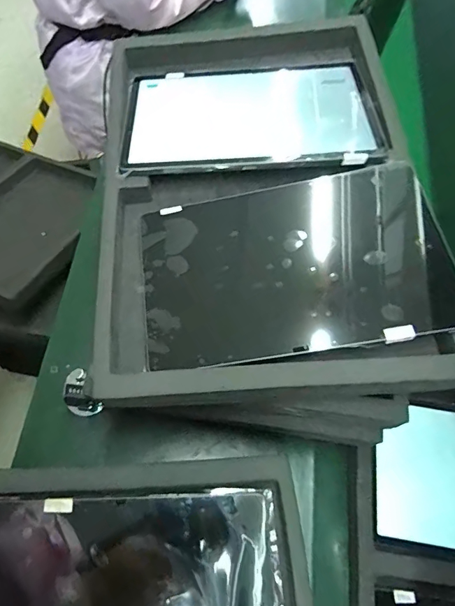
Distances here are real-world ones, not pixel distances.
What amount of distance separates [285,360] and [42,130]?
176.2 cm

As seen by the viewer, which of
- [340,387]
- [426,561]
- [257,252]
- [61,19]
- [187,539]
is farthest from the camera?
[61,19]

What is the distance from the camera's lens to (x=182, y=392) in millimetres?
310

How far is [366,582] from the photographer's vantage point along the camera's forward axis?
0.414 metres

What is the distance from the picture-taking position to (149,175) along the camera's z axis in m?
0.406

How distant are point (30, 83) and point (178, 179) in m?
2.015

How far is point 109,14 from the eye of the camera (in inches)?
33.13

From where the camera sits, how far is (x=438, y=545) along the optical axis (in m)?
0.462

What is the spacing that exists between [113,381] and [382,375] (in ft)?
0.667

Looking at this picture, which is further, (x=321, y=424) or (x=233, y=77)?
(x=233, y=77)

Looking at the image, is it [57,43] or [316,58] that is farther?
[57,43]

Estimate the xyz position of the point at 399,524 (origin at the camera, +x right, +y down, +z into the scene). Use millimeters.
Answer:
(184, 242, 462)

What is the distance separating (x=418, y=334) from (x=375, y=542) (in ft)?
0.814

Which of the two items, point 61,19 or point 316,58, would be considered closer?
point 316,58

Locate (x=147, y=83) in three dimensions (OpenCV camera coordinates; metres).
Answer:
(-0.096, -0.257, 0.494)

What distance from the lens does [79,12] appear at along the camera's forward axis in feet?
2.788

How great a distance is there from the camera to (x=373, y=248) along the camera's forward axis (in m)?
0.369

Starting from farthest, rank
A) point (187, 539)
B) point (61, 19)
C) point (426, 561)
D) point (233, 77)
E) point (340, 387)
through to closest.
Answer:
point (61, 19) → point (187, 539) → point (233, 77) → point (426, 561) → point (340, 387)

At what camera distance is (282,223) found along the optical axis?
38.4 cm

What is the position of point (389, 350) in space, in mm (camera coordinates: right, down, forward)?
(122, 38, 330)

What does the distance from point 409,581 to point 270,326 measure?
0.317 m

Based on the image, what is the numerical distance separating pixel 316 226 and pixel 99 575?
625mm

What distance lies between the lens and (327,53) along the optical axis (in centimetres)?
51.1
